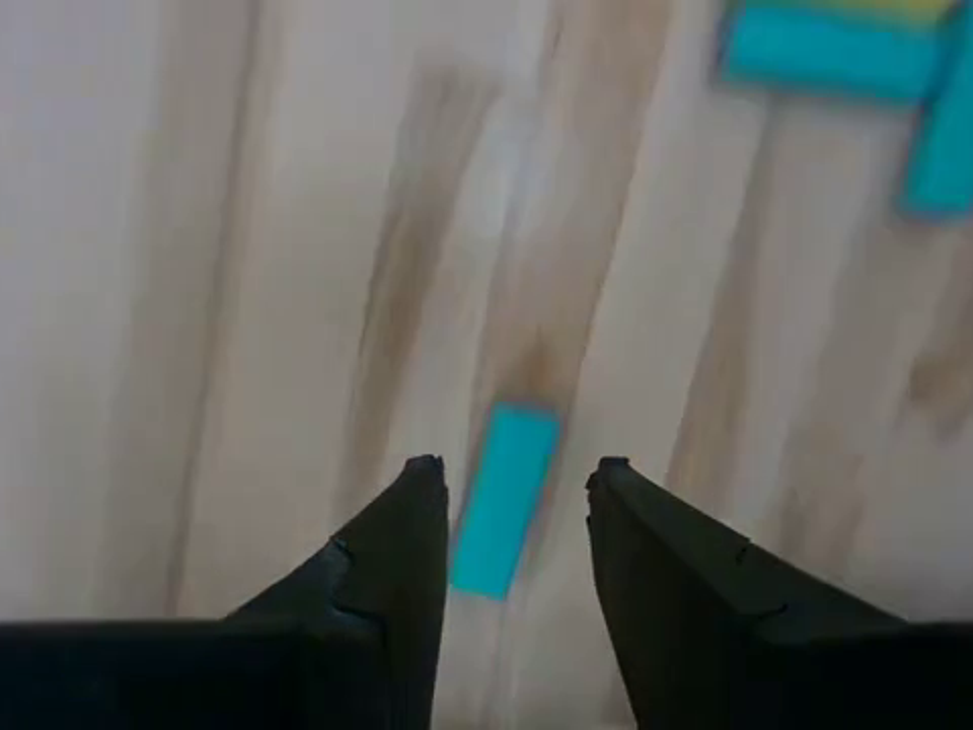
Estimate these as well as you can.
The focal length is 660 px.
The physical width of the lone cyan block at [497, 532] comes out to 25 mm.
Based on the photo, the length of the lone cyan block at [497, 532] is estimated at 78 mm.
